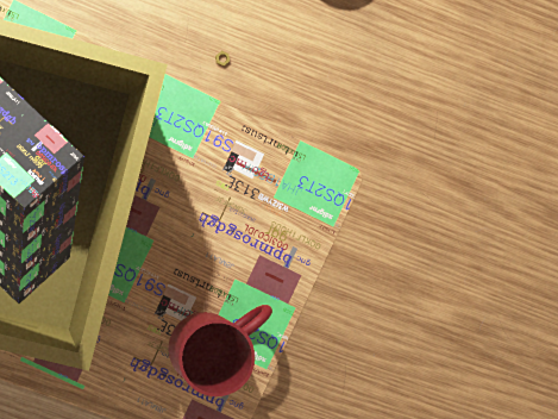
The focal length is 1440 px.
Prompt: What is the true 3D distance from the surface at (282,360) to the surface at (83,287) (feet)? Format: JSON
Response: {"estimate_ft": 0.7}

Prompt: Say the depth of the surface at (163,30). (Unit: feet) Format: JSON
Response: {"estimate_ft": 4.6}

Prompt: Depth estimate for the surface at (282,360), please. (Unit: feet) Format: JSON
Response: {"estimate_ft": 4.7}

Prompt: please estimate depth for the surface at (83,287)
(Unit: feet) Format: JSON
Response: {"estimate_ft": 4.3}

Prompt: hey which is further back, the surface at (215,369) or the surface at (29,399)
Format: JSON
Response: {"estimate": "surface at (29,399)"}

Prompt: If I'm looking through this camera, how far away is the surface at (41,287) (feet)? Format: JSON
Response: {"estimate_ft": 4.5}

